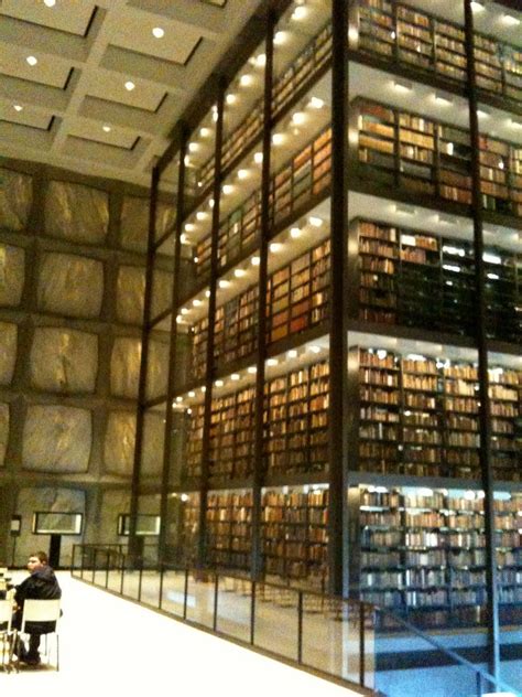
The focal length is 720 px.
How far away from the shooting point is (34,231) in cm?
1666

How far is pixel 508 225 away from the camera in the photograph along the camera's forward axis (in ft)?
32.6

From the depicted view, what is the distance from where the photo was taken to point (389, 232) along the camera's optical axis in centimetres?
959

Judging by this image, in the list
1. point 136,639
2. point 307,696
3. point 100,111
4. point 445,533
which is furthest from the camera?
point 100,111

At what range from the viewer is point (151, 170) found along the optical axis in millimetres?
17391

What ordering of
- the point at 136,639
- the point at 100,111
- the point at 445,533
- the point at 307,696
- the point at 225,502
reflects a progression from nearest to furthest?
the point at 307,696 < the point at 136,639 < the point at 445,533 < the point at 225,502 < the point at 100,111

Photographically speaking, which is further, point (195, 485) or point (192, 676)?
point (195, 485)

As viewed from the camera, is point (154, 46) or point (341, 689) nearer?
point (341, 689)

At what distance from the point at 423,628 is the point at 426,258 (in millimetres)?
4719

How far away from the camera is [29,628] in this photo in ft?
18.2

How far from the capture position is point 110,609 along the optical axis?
29.7 ft

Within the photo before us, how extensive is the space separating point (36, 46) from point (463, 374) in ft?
31.6

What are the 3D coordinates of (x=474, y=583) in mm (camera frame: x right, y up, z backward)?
(2659, -2934, -8945)

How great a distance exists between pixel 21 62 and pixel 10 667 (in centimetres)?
1176

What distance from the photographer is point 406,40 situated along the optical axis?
9797 mm

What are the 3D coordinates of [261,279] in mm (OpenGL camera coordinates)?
(8, 1001, -10422)

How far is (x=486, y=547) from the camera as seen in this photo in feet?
28.9

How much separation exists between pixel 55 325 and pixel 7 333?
1.07 meters

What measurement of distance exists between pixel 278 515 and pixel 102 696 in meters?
5.64

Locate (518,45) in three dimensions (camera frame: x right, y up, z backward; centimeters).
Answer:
(396, 466, -1105)

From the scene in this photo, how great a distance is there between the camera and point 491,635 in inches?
335

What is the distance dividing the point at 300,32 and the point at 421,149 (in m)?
2.76

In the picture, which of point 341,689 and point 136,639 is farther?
point 136,639
